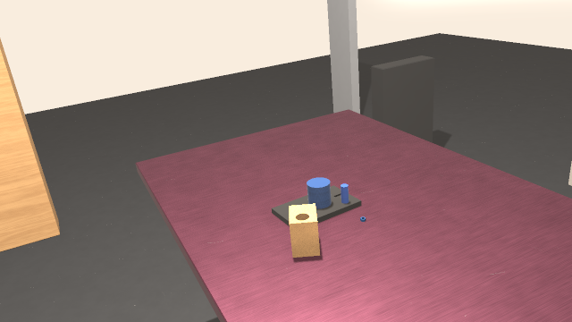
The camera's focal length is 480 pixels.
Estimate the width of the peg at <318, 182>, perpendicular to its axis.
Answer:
~1.9 in
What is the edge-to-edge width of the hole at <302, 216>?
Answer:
~0.9 in
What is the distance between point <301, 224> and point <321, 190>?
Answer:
~6.0 in
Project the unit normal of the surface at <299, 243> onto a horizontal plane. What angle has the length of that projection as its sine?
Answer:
~90 deg
